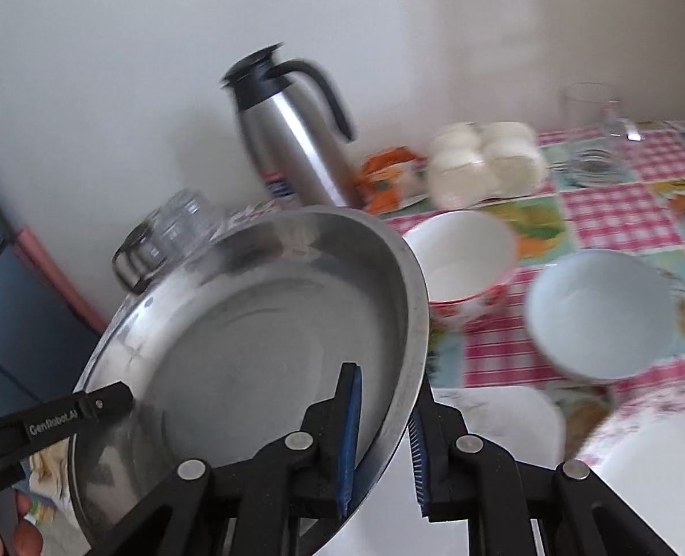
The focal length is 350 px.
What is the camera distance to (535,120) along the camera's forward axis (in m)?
0.49

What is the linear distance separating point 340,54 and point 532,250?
1.414 feet

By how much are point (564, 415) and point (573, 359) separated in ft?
0.14

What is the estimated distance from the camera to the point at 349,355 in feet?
0.50

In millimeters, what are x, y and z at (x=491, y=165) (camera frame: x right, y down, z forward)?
(167, -129, 359)

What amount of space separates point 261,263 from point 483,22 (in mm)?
496

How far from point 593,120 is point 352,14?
0.39 m

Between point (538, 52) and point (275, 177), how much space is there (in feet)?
1.48

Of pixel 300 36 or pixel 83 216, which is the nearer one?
pixel 300 36

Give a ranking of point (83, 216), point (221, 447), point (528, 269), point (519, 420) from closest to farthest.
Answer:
point (221, 447), point (519, 420), point (528, 269), point (83, 216)

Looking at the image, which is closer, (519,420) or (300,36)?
(519,420)

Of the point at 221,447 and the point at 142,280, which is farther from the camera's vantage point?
the point at 142,280

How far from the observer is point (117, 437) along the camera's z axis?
163 mm

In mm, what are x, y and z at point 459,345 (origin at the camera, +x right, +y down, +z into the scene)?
(99, 58, 285)

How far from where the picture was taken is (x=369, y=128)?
0.58 meters

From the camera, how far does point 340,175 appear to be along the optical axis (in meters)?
0.48

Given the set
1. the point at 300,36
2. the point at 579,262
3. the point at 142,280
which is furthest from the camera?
the point at 142,280

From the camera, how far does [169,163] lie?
721 millimetres

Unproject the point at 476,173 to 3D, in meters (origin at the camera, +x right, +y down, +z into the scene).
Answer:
(0.152, -0.121, 0.368)

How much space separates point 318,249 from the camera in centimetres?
19.7

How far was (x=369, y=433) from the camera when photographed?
4.94 inches

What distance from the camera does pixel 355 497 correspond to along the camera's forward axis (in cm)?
8.7

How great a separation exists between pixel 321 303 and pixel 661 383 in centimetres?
25.1
